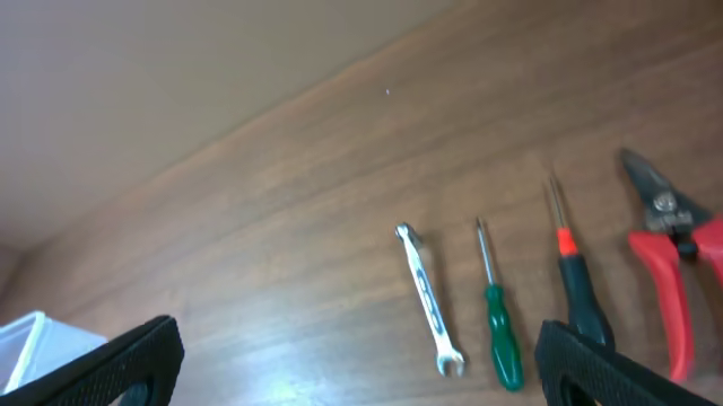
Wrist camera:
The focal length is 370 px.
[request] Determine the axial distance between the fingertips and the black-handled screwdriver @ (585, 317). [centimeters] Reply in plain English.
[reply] The along-axis distance from the fingertips to the black-handled screwdriver @ (585, 317) works out to 11.1 cm.
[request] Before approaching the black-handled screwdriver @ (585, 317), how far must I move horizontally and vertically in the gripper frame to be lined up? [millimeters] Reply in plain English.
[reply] To line the gripper up with the black-handled screwdriver @ (585, 317) in its own frame, it should move 146 mm right and 94 mm down.
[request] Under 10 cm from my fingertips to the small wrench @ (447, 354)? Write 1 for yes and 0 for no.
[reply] 0
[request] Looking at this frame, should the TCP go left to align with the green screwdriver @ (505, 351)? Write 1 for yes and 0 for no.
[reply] 0
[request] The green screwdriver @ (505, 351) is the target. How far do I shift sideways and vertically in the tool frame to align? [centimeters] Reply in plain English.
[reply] The in-plane displacement from the gripper axis to the green screwdriver @ (505, 351) amounts to 10.0 cm right and 12.5 cm down.
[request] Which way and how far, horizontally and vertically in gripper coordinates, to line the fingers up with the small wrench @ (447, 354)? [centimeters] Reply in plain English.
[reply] The in-plane displacement from the gripper axis to the small wrench @ (447, 354) amounts to 6.7 cm right and 14.8 cm down.
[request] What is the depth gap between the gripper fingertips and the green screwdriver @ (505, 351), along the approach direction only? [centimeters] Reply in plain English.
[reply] The remaining forward travel before the fingers are even with the green screwdriver @ (505, 351) is 11.3 cm.
